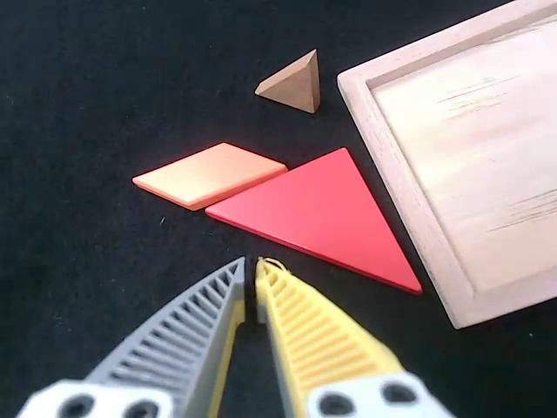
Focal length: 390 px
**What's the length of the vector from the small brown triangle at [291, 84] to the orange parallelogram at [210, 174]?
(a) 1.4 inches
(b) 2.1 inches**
b

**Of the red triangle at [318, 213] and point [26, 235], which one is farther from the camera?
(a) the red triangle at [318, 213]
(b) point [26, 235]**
b

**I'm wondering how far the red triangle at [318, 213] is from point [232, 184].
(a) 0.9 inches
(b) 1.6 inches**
b

